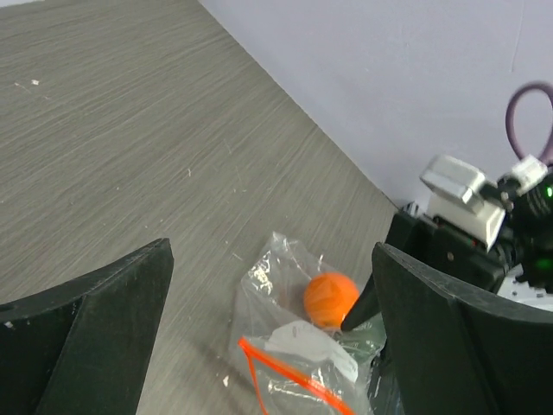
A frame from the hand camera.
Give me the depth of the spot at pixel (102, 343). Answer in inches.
approx. 3.5 in
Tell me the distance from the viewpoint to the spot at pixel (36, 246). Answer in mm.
approx. 334 mm
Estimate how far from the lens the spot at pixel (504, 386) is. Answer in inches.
approx. 2.6 in
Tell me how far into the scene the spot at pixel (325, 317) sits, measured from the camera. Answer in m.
approx. 0.450 m
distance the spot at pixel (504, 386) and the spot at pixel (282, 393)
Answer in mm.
approx. 336 mm
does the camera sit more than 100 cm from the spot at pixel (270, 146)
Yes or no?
no
